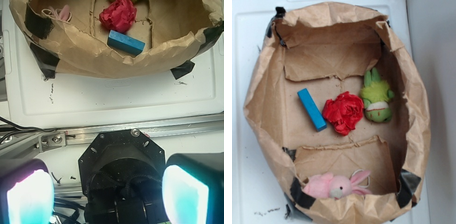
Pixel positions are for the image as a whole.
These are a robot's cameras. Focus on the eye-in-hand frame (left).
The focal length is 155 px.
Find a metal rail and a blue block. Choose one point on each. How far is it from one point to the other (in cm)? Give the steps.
Metal rail: pixel (156, 128), depth ≈ 28.0 cm
Blue block: pixel (126, 42), depth ≈ 25.4 cm
Offset across the image ≈ 15.8 cm
Depth offset = 28.0 − 25.4 = 2.6 cm
Straight-line distance = √(offset across the image² + depth offset²) = √(15.8² + 2.6²) = 16.0 cm
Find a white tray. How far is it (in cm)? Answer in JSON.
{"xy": [115, 98], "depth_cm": 28.4}
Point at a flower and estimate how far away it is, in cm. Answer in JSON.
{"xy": [118, 14], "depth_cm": 24.1}
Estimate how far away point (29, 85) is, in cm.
28.8
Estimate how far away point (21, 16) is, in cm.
16.7
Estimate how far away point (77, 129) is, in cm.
28.2
